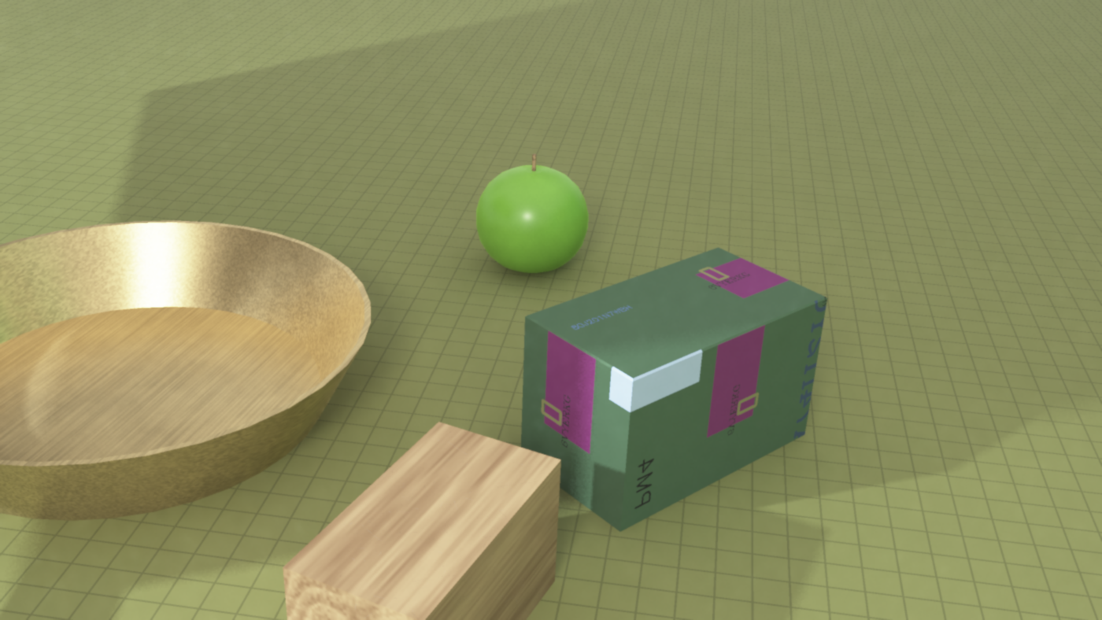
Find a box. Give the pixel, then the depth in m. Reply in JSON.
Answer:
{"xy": [669, 381], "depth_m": 0.486}

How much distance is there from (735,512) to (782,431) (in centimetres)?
5.9

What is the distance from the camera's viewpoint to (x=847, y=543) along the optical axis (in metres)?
0.506

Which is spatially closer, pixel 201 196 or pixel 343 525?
pixel 343 525

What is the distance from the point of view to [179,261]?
0.665 m

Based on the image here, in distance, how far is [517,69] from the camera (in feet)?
3.681

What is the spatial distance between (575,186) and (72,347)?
0.299 metres

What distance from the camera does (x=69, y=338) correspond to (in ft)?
2.058

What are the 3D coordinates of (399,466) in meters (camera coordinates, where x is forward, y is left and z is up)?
(0.441, 0.057, -0.059)

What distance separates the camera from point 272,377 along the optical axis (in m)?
0.601

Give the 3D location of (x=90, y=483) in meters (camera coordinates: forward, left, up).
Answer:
(0.473, 0.185, -0.070)

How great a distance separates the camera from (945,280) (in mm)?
743

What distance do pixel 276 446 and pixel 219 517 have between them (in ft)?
0.131

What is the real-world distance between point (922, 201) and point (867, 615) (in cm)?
46.8

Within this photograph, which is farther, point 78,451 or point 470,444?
point 78,451

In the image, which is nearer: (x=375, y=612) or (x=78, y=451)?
(x=375, y=612)

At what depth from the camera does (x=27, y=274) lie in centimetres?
63.7

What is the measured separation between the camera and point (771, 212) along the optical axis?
831 mm
